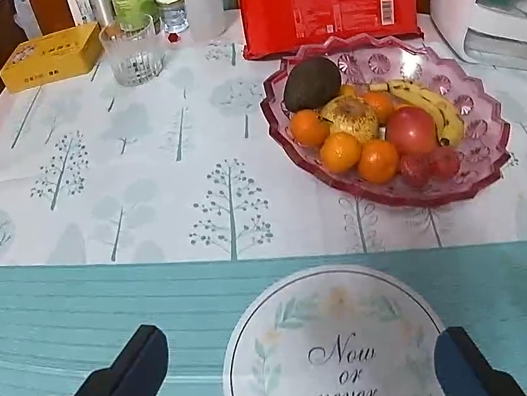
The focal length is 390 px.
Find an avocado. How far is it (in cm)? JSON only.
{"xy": [312, 83], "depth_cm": 39.8}
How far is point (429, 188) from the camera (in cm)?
38.0
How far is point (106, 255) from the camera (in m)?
0.37
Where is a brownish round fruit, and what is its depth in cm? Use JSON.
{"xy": [351, 118], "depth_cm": 39.0}
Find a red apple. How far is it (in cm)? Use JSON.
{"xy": [410, 129], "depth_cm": 38.6}
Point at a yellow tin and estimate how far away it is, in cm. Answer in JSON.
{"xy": [52, 56], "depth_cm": 50.6}
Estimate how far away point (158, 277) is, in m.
0.36
